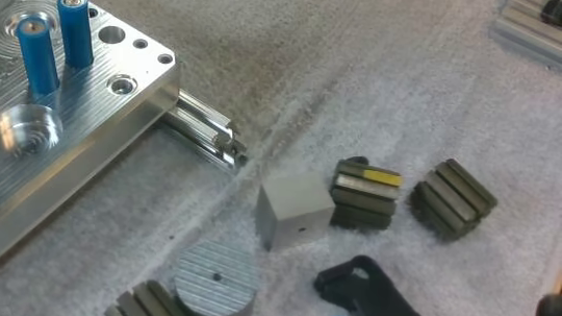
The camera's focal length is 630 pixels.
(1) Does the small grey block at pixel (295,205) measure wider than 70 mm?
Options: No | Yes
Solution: No
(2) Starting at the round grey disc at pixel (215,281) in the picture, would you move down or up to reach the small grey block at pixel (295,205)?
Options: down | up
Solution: up
